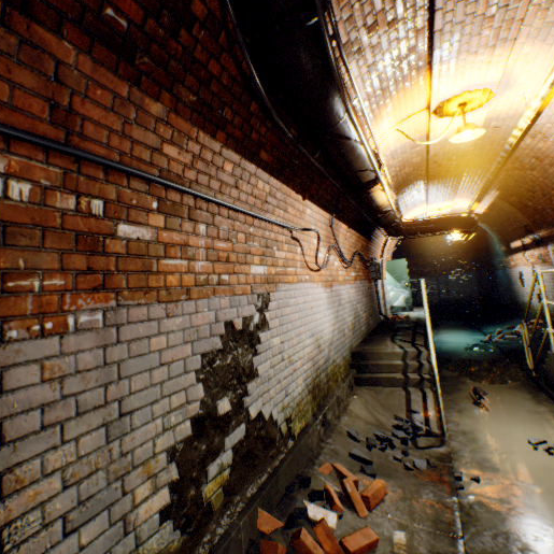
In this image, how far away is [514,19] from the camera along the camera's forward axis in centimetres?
345

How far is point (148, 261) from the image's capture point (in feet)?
6.49

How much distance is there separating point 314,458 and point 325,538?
3.47 feet

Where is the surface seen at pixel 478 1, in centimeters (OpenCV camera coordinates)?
(183, -253, 313)

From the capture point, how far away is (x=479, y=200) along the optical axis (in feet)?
38.2

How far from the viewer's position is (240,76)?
8.16 ft

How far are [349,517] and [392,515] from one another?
0.44 metres

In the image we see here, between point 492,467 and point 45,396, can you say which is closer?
point 45,396

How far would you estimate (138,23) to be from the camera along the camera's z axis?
1.65 metres

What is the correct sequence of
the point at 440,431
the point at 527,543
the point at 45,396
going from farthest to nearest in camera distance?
the point at 440,431 → the point at 527,543 → the point at 45,396

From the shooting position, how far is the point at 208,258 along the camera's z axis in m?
2.56

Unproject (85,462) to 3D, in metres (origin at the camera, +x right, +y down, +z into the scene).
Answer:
(-0.87, 0.83, 1.55)

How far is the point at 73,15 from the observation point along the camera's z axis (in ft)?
4.50

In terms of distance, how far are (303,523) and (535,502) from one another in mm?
2442

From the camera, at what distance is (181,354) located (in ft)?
7.27

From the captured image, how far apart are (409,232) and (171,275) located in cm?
986

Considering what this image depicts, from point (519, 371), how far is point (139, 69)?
9042 mm

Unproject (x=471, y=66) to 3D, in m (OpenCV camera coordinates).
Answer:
(2.32, -2.54, 4.15)

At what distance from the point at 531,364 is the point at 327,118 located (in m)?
7.45

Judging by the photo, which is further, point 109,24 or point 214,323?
point 214,323

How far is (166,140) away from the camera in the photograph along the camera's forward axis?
2061 millimetres

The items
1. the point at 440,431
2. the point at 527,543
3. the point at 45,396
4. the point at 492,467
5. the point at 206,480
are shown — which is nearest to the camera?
the point at 45,396

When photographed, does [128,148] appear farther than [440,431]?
No
